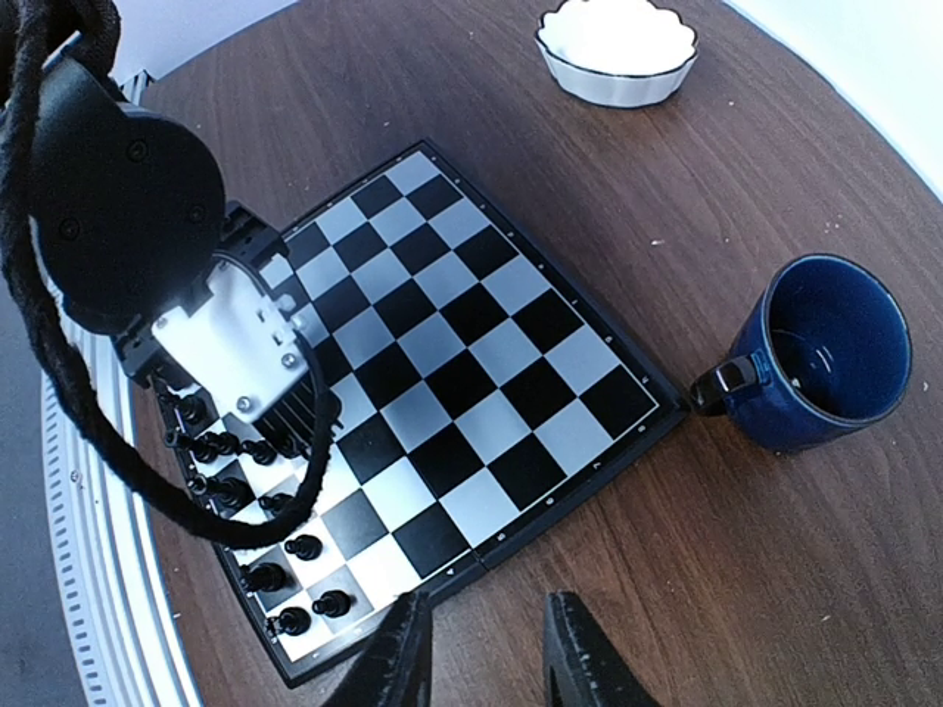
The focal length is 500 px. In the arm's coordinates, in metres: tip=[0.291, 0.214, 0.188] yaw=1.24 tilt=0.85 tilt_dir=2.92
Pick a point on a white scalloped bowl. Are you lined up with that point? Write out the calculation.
White scalloped bowl: pixel (604, 89)
Where the gripper would land if lowered vertically: (528, 583)
Offset right in the image ≈ 0.082 m
Offset up in the image ≈ 0.345 m
Image right, in the arm's axes = (cos(yaw), sin(yaw)) = (cos(1.24), sin(1.24)) = (0.325, 0.946)
Image up, in the arm's axes = (-sin(yaw), cos(yaw)) = (-0.946, 0.325)
Move = offset right * image right + offset up * image up = 0.082 * (0.325, 0.946) + 0.345 * (-0.946, 0.325) = (-0.300, 0.190) m
Target = tip + move = (0.291, 0.214) + (-0.300, 0.190) = (-0.009, 0.404) m
Length of the move = sqrt((-0.300)^2 + 0.190^2) = 0.355 m
Lined up (within 0.02 m)? 0.355 >= 0.02, so no
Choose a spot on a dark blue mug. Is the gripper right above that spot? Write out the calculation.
Dark blue mug: pixel (817, 368)
Where the gripper would land if lowered vertically: (528, 583)
Offset right in the image ≈ 0.187 m
Offset up in the image ≈ 0.106 m
Image right, in the arm's axes = (cos(yaw), sin(yaw)) = (cos(1.24), sin(1.24)) = (0.325, 0.946)
Image up, in the arm's axes = (-sin(yaw), cos(yaw)) = (-0.946, 0.325)
Move = offset right * image right + offset up * image up = 0.187 * (0.325, 0.946) + 0.106 * (-0.946, 0.325) = (-0.040, 0.211) m
Target = tip + move = (0.291, 0.214) + (-0.040, 0.211) = (0.251, 0.425) m
Length of the move = sqrt((-0.040)^2 + 0.211^2) = 0.215 m
Lined up (within 0.02 m)? 0.215 >= 0.02, so no
